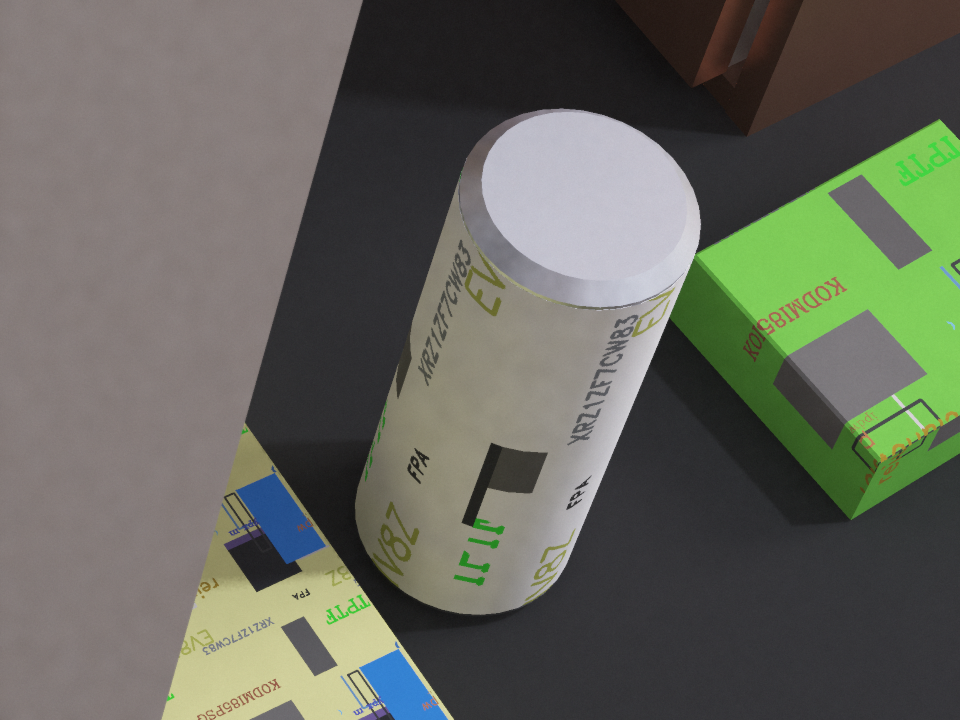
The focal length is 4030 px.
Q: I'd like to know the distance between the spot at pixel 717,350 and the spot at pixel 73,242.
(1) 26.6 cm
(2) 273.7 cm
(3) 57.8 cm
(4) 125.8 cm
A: (3) 57.8 cm
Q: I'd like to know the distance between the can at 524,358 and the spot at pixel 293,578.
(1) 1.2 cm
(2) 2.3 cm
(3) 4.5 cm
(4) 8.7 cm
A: (4) 8.7 cm
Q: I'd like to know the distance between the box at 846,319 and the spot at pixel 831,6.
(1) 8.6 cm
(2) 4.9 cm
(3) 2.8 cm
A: (1) 8.6 cm
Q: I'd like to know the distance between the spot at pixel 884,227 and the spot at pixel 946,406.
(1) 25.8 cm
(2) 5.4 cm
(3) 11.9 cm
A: (2) 5.4 cm
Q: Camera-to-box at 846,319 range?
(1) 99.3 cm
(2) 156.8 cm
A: (1) 99.3 cm
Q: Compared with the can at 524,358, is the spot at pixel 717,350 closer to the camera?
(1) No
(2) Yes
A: (1) No
